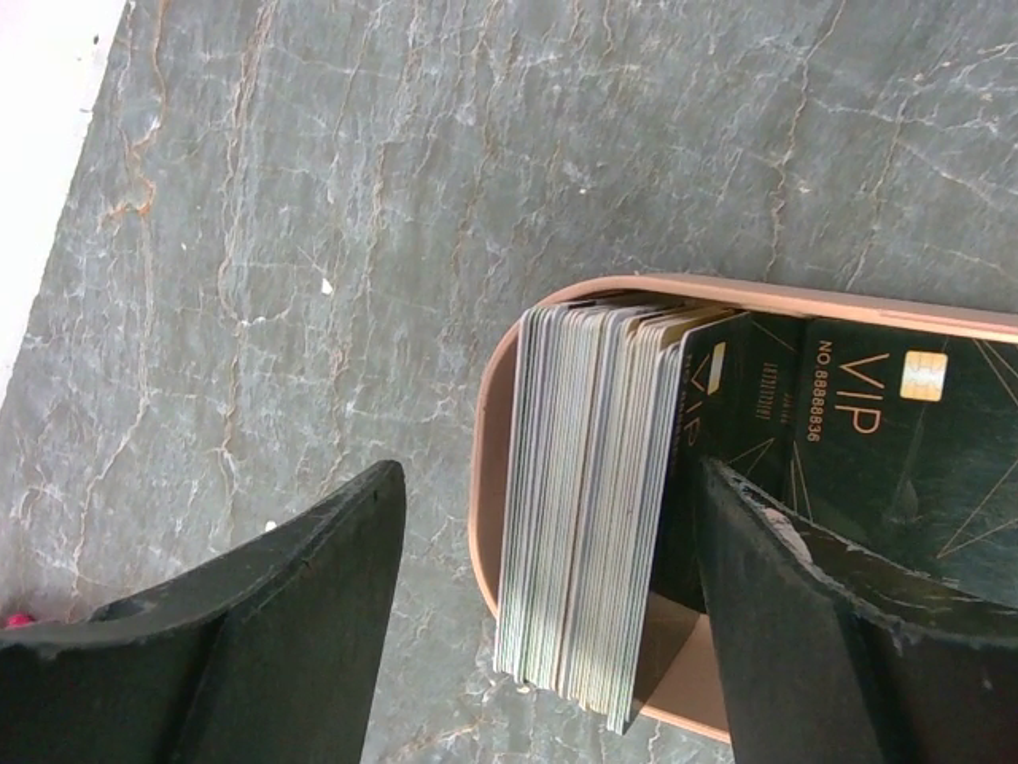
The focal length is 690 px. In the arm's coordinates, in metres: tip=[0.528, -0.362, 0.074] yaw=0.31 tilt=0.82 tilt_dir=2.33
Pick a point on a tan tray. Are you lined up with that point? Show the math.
Tan tray: at (681, 704)
Where the gripper would land if lowered vertically: (545, 470)
Error right in the image ≈ 0.028 m
Error up in the image ≈ -0.058 m
Image right, in the arm's axes = (cos(yaw), sin(yaw)) = (cos(0.31), sin(0.31)) = (0.952, 0.305)
Image up, in the arm's axes = (-sin(yaw), cos(yaw)) = (-0.305, 0.952)
Move = error right × image right + error up × image up = 0.028 × (0.952, 0.305) + (-0.058) × (-0.305, 0.952) = (0.044, -0.047) m
Target = tip + move = (0.528, -0.362) + (0.044, -0.047) = (0.572, -0.409) m
Length of the move = √(0.044² + (-0.047)²) = 0.064 m
Lined up (within 0.02 m)? 0.064 ≥ 0.02, so no
